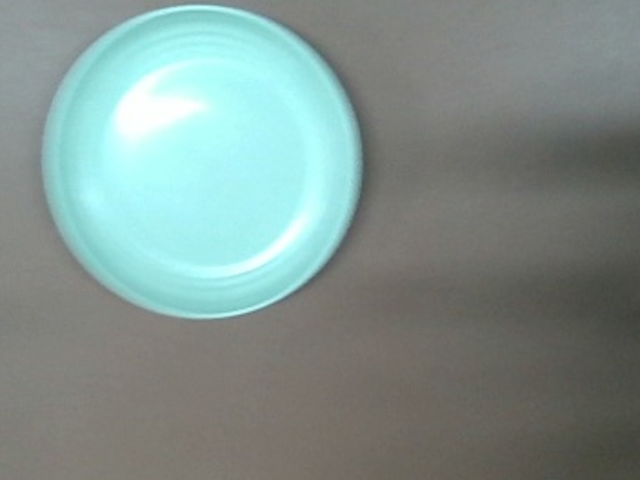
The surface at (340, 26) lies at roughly 46.1 centimetres from the camera.
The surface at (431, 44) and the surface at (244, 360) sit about 24.8 centimetres from each other.
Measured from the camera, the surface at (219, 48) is 45.3 centimetres away.
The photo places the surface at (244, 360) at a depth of 50.1 centimetres.
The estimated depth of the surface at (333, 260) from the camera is 48.9 centimetres.
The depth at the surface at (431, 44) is 46.5 centimetres.
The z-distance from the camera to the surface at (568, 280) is 49.8 centimetres.
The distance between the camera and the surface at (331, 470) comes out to 51.9 centimetres.
